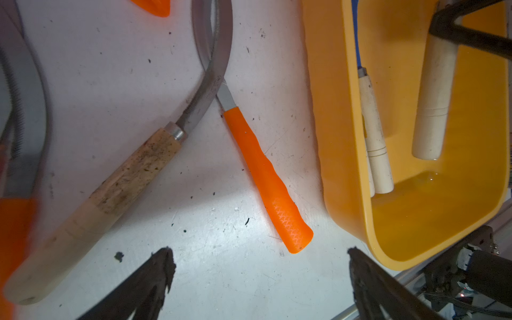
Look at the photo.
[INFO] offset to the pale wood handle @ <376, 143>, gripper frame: 13.2 centimetres to the right, 1.2 centimetres up and 12.0 centimetres forward.
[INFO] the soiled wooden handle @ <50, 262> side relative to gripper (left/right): Left.
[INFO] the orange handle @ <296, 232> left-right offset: 3.8 centimetres to the right.
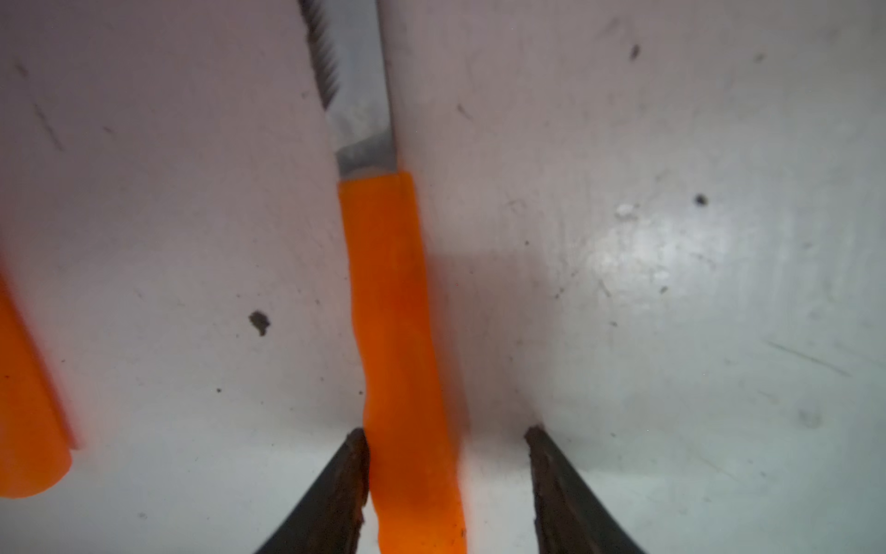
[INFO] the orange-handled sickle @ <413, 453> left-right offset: 0.8 centimetres to the left.
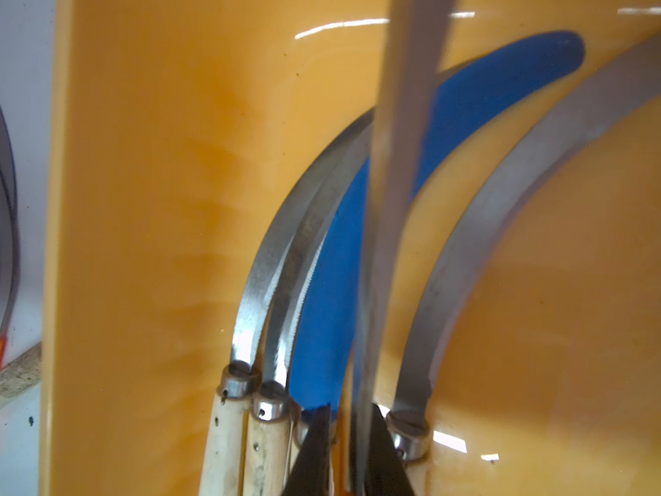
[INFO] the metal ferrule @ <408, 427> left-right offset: 2.1 centimetres to the right.
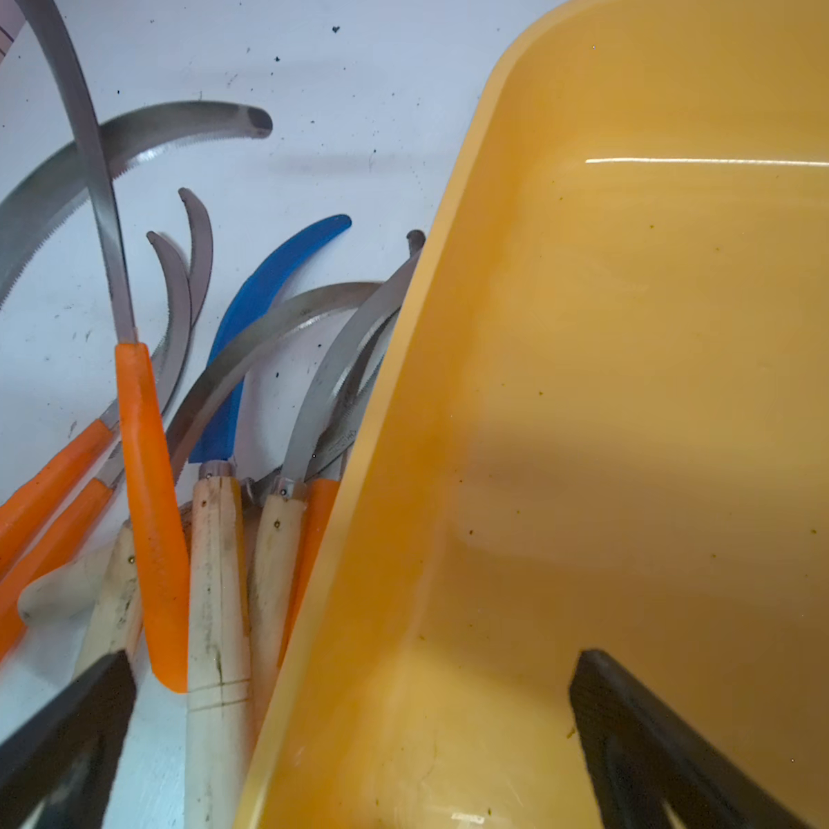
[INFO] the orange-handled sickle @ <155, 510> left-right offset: 8.0 centimetres to the left.
